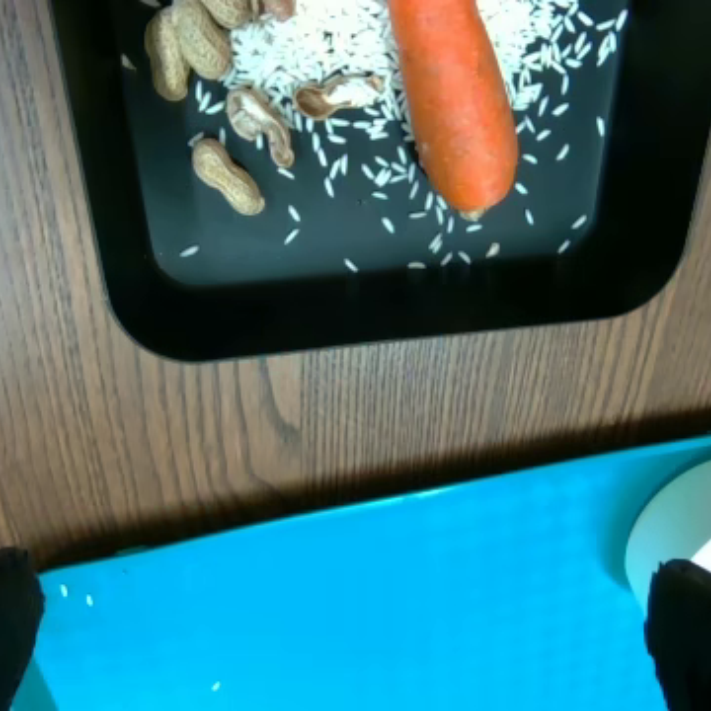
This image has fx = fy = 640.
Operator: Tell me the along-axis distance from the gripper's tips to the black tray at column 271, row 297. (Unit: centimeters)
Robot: 14.5 cm.
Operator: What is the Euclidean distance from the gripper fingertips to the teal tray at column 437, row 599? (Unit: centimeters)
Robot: 24.8 cm.
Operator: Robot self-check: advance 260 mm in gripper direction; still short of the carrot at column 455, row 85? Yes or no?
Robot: No.
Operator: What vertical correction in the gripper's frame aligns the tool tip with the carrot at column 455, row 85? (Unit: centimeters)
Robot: Up: 6.1 cm.
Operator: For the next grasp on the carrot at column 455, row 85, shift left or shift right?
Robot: Right.
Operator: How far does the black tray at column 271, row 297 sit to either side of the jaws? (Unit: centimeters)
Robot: Left: 2.6 cm.
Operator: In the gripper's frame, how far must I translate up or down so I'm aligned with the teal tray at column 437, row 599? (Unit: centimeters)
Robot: Down: 17.9 cm.
